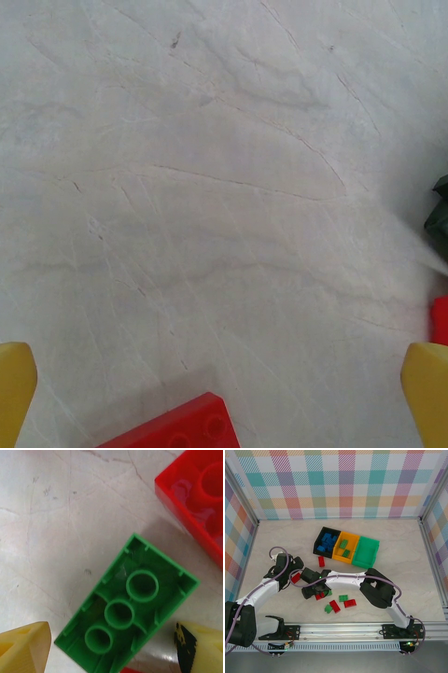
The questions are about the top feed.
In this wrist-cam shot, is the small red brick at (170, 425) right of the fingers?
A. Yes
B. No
B. No
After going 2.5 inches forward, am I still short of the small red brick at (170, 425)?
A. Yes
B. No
B. No
